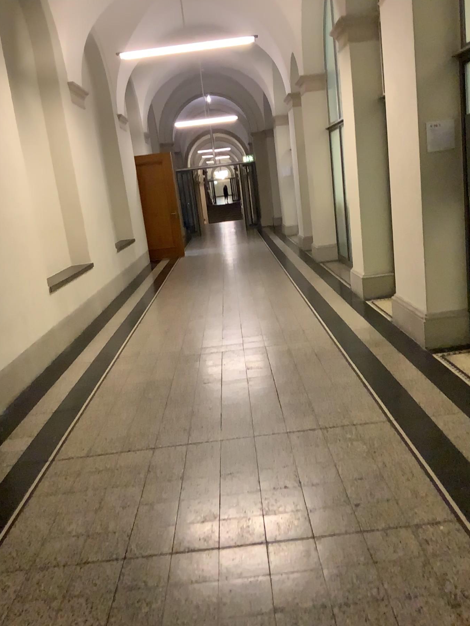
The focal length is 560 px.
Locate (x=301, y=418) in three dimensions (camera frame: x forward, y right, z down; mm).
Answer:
(3524, 423, 663)

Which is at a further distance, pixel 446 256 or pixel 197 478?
pixel 446 256

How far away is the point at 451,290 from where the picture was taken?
4463 millimetres

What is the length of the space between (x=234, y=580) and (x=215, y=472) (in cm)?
84

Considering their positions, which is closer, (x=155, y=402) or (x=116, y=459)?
(x=116, y=459)

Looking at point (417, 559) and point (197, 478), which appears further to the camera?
point (197, 478)

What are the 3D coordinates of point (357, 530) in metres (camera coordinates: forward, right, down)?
(2.35, 0.51, 0.91)

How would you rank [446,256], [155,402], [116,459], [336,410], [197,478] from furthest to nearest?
[446,256], [155,402], [336,410], [116,459], [197,478]

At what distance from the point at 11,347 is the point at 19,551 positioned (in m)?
2.34

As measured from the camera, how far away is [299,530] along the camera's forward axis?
2.40 metres

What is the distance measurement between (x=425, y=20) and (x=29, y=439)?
13.1ft

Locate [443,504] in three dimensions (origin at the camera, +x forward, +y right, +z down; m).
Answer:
(2.47, 0.92, 0.84)

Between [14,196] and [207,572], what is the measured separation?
12.4ft

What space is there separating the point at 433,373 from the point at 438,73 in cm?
220

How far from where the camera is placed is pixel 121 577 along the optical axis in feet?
7.34

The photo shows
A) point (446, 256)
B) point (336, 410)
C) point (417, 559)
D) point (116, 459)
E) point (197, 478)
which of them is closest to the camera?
point (417, 559)

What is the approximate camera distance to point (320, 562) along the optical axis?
2.19 metres

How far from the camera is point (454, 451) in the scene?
2.87m

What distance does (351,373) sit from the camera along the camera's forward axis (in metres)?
4.17

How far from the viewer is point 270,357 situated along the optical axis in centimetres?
477

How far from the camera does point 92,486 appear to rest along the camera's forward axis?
296 cm

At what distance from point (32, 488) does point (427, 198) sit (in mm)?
3391

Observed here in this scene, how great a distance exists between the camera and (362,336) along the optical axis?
16.3 ft
